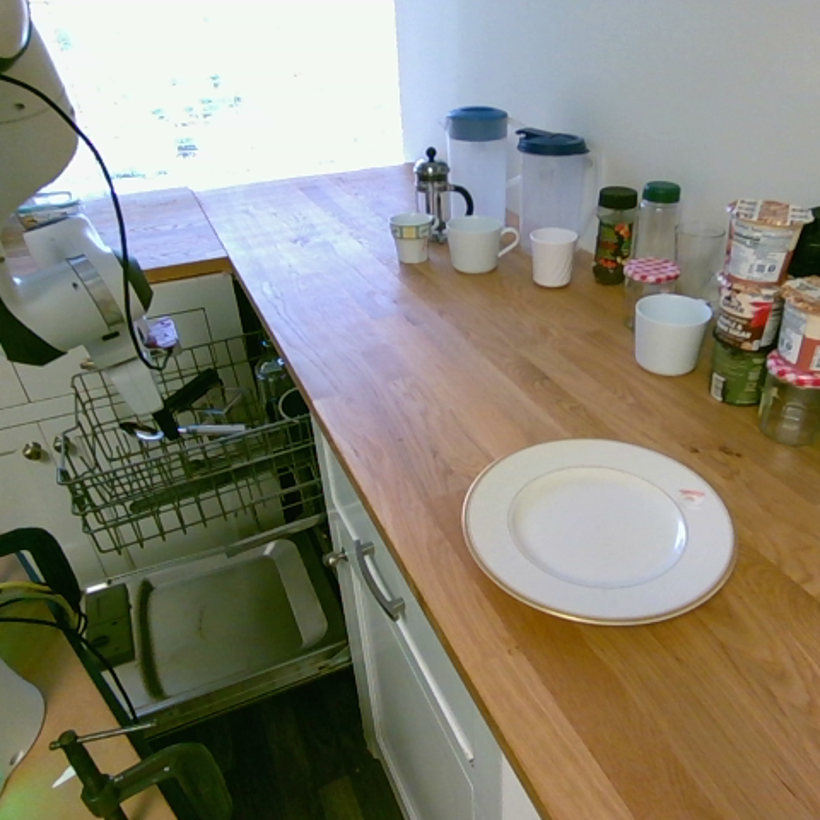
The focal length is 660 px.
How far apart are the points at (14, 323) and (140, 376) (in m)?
0.167
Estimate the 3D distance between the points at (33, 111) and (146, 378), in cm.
36.8
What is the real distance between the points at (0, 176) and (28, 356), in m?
0.221
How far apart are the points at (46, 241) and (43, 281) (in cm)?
7.8
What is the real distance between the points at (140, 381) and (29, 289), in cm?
17.4
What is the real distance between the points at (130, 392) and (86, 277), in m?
0.170
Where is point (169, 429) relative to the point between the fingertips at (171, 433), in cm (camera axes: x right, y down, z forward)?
0.4, -0.6, -1.4
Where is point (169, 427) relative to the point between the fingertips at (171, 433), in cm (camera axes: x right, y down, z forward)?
0.5, -0.8, -1.6
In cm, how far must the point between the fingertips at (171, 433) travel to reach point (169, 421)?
3.1
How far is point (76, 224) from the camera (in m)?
0.811
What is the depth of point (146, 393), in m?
0.884
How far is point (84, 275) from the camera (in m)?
0.766
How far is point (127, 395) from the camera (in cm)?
87.4
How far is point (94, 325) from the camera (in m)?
0.783
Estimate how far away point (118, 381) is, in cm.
86.5
